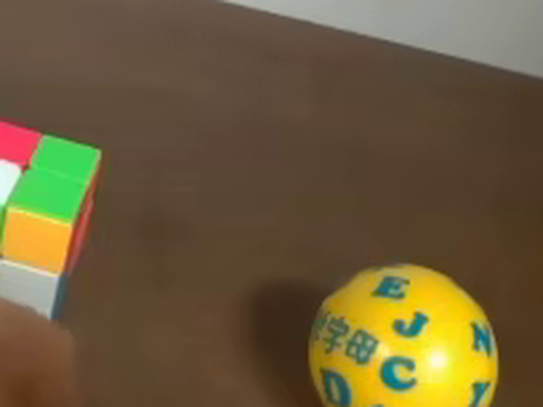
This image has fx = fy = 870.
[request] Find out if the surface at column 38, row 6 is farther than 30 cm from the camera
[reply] Yes
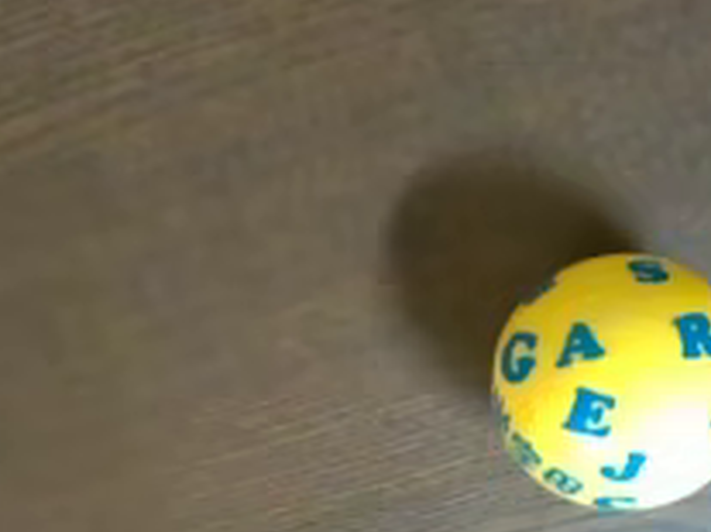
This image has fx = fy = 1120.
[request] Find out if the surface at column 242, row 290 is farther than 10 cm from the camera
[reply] Yes
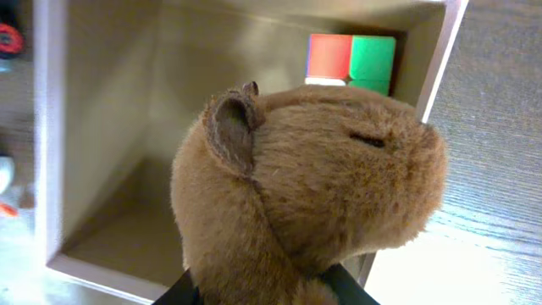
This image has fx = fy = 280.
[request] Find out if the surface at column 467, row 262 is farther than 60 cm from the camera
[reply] No
